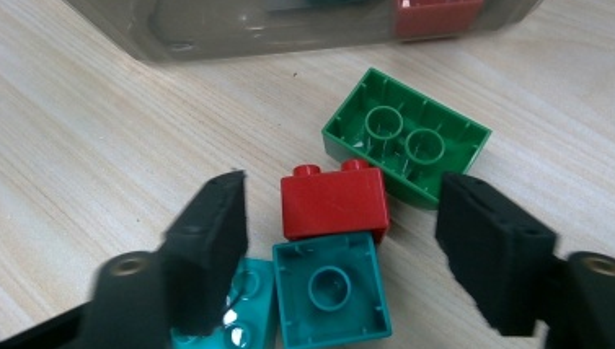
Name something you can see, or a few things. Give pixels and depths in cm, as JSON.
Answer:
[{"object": "red block", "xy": [335, 204], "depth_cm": 10.8}, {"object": "green block", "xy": [407, 137], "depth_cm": 12.8}, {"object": "teal block", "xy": [331, 292], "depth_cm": 11.1}]

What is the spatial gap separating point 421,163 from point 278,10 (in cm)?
10.7

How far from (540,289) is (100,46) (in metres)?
0.210

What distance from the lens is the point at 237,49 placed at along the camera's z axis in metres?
0.166

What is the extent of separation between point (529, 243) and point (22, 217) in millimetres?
189

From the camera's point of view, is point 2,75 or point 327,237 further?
point 2,75

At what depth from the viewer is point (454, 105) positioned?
14.8cm

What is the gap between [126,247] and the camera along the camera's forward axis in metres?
0.145

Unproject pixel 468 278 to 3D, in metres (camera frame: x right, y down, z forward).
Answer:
(0.036, 0.023, 0.079)

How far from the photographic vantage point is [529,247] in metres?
0.064

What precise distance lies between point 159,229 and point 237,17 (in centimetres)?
10.6

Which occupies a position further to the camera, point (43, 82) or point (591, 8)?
point (43, 82)

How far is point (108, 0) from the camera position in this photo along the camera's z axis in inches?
5.03

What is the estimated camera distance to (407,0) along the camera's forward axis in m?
0.134

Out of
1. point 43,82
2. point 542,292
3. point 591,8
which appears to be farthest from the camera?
point 43,82

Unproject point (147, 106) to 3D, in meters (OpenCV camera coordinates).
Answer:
(-0.075, -0.032, 0.166)

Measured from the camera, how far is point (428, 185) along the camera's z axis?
120 mm

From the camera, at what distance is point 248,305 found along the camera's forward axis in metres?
0.113
